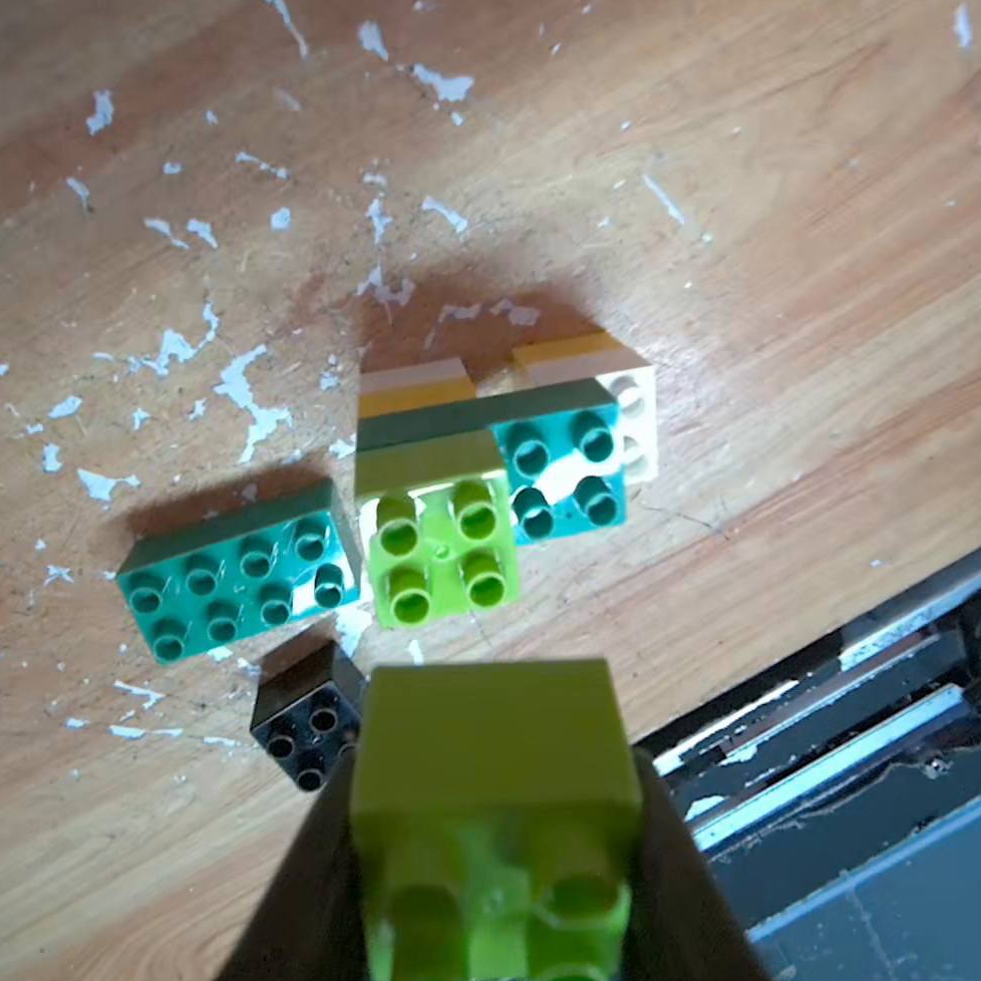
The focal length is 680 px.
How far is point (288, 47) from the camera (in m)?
0.178
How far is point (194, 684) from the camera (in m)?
0.231
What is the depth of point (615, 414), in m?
0.161
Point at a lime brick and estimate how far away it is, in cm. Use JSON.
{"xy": [499, 792], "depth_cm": 7.3}
